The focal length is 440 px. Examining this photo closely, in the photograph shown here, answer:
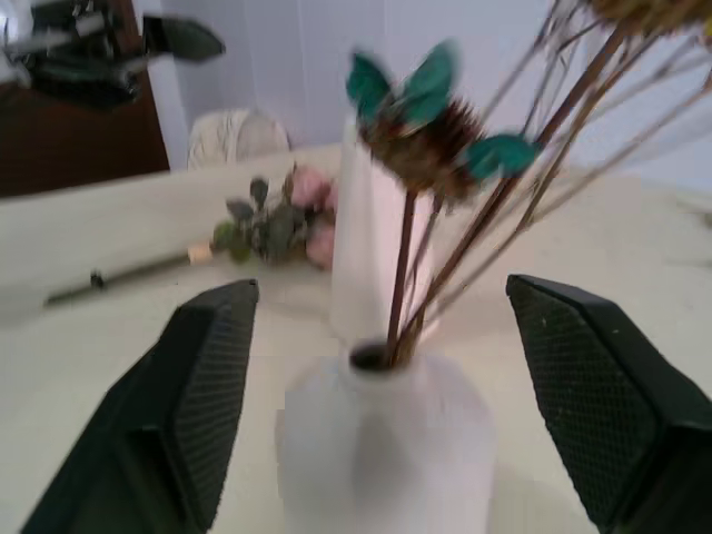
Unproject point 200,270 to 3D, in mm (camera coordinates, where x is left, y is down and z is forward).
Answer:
(136, 5, 403)

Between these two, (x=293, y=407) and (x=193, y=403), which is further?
(x=293, y=407)

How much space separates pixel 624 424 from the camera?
0.063m

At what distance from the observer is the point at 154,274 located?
1.296 ft

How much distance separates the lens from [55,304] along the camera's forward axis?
0.362 metres

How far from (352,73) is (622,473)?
0.090 metres

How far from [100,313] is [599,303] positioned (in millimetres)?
368

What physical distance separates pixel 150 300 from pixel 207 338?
1.076 ft

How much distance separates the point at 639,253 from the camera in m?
0.406

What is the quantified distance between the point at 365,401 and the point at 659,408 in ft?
0.264

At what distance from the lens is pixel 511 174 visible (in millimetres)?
90

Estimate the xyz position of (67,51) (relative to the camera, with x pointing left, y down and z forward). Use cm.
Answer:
(15.6, -11.9, 24.0)

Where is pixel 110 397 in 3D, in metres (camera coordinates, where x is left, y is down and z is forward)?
(0.034, 0.019, 0.062)

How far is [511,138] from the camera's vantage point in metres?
0.088

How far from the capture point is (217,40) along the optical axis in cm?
24.3

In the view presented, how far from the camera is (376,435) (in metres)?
0.123

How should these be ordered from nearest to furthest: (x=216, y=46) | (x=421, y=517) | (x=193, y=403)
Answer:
(x=193, y=403) < (x=421, y=517) < (x=216, y=46)

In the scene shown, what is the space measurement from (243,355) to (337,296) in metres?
0.202

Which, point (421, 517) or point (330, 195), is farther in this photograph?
point (330, 195)

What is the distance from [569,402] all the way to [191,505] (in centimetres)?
6.5

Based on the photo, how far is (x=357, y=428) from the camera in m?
0.124

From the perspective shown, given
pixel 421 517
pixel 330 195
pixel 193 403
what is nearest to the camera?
pixel 193 403
